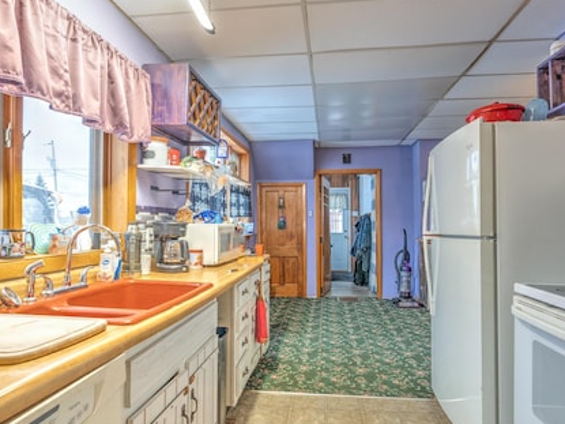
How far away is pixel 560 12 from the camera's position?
2.31 metres

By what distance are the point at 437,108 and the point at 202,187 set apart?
2751 mm

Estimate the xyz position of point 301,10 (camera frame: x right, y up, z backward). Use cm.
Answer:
(12, 124, -227)

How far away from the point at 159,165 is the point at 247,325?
1241 millimetres

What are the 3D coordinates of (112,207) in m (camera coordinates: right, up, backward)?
(-1.07, 0.02, -2.29)

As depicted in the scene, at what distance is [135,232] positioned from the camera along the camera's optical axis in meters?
2.16

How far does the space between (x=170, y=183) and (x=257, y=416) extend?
1843 mm

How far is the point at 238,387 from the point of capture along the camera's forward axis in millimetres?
2256

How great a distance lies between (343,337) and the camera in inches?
150

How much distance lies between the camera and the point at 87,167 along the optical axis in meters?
2.19

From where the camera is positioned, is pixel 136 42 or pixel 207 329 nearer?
pixel 207 329

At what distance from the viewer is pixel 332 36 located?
2581 millimetres

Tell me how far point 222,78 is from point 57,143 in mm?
1702

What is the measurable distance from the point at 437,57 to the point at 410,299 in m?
3.60

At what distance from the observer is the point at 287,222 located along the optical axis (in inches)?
228

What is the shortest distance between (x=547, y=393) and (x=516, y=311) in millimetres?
331

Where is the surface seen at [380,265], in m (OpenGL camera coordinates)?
(1.56, -0.85, -5.82)

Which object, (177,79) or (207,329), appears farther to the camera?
(177,79)

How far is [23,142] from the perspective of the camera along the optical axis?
1.65m

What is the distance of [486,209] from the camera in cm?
178

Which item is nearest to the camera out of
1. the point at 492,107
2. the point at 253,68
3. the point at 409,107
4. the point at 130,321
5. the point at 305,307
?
the point at 130,321

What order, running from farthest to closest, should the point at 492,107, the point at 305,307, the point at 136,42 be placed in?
the point at 305,307 → the point at 136,42 → the point at 492,107

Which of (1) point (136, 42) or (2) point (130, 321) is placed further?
(1) point (136, 42)
